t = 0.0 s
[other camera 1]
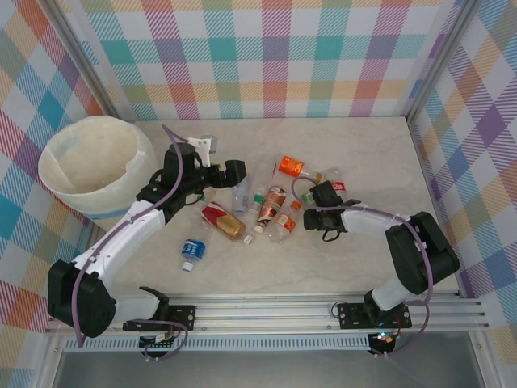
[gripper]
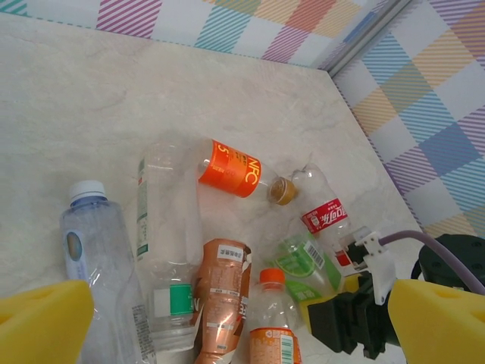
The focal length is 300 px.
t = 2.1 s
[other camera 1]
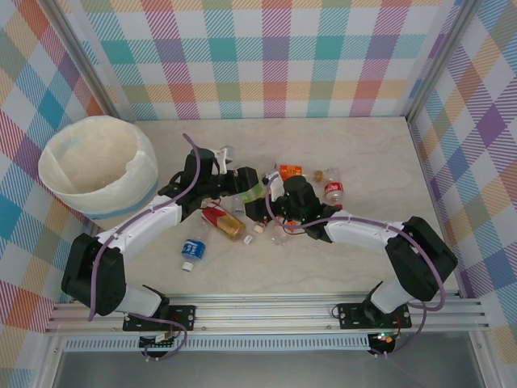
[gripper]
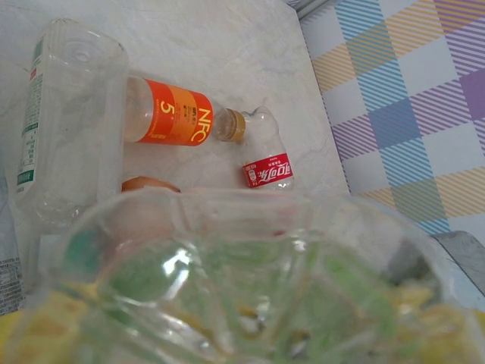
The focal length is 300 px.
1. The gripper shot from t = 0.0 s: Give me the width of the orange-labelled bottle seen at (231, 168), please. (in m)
0.055 m
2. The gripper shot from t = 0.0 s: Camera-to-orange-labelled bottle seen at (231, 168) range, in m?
0.373 m
